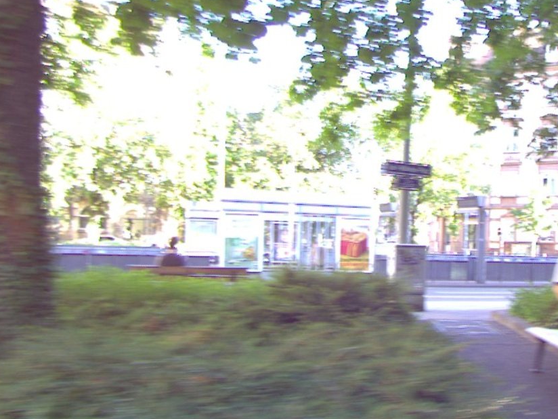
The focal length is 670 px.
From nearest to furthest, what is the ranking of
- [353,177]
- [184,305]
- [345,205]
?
[184,305]
[345,205]
[353,177]

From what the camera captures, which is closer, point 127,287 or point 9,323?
point 9,323

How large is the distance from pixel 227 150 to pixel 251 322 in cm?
3859

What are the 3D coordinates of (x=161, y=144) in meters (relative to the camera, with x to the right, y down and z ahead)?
(-6.40, -3.44, 39.12)

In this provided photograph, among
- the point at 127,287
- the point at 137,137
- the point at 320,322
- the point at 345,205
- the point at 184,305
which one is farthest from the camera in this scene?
the point at 137,137

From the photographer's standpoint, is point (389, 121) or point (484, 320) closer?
point (389, 121)

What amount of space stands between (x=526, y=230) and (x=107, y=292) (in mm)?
50755

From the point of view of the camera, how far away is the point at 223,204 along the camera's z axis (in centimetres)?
2192

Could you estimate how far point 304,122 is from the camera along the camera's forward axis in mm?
42879

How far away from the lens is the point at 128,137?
39229mm

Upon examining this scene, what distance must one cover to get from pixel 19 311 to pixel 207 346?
1646mm

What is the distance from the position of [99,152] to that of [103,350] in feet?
121

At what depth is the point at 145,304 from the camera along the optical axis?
831cm

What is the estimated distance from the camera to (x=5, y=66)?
5.74 metres

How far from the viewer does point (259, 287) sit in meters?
8.11

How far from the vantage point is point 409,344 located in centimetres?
456

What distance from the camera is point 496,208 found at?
2193 inches

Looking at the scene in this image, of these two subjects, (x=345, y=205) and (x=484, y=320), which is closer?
(x=484, y=320)

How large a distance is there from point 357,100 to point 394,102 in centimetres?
122

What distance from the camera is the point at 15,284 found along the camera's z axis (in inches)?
228

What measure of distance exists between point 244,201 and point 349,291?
49.6ft

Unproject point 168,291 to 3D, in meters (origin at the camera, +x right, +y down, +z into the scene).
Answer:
(-1.33, 0.99, 8.53)

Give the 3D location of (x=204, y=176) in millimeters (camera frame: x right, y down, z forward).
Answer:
(-4464, -1906, 42847)
